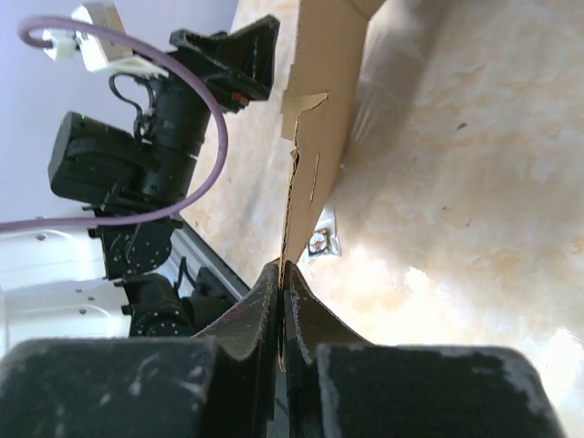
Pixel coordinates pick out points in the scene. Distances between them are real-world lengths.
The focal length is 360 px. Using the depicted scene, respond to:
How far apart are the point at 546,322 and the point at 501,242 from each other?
6.0 cm

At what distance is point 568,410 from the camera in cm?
22.2

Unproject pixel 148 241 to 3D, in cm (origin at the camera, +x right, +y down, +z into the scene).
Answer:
(-14.1, 1.9, 34.9)

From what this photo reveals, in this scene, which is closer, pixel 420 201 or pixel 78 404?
pixel 78 404

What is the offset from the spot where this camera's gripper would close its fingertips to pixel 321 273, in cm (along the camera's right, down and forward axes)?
(3.6, 3.6, 24.3)

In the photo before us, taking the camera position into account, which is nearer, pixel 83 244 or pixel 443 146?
pixel 443 146

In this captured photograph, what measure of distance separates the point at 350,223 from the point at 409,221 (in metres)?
0.067

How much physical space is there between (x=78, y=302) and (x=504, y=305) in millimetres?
398

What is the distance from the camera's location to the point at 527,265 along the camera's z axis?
0.246m

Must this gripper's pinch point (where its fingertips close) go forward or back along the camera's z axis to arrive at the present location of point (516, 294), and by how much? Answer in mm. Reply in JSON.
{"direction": "forward", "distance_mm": 101}

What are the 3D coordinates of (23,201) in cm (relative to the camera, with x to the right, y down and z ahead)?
(-44.4, -3.4, 58.4)

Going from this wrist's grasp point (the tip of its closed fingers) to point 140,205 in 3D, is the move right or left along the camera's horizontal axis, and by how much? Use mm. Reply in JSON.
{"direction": "left", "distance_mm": 140}

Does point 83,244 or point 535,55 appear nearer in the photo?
point 535,55

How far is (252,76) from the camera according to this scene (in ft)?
1.101

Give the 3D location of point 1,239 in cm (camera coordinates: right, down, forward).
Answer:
(-24.4, 1.5, 29.7)

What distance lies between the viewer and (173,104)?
1.083ft

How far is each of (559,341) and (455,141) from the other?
163mm

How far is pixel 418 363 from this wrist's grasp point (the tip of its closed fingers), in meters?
0.118

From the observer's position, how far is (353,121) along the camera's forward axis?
1.252ft

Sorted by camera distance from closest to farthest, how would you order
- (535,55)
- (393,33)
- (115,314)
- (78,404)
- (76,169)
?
(78,404)
(535,55)
(76,169)
(393,33)
(115,314)

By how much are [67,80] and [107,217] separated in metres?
0.352

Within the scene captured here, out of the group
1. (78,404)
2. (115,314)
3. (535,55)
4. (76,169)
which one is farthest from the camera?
(115,314)

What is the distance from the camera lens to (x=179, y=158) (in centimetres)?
34.2

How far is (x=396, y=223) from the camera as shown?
329 mm

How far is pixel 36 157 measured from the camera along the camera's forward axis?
1.873ft

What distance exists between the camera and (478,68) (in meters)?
0.287

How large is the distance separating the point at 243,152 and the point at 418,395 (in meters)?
0.531
